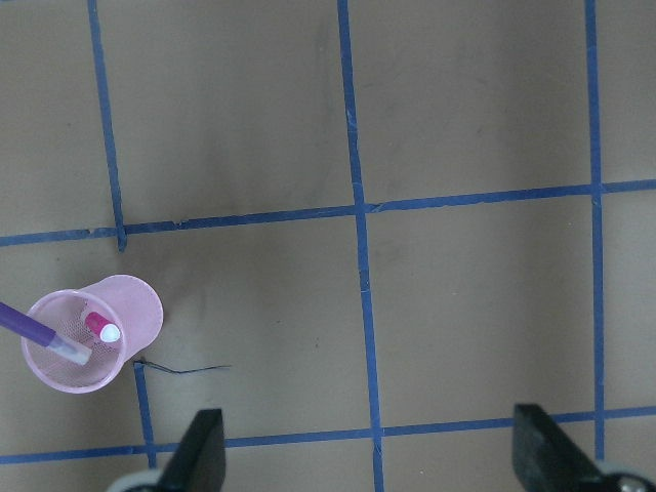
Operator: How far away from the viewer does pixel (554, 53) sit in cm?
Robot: about 45.9 cm
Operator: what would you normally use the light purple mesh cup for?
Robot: holding small things like stationery
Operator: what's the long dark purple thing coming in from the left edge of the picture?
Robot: it's a purple pen or marker with a pale end.
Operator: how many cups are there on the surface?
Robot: there is one cup.
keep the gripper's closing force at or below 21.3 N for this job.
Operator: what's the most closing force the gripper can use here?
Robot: 21.3 N
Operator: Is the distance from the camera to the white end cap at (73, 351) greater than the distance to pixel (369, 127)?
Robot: no
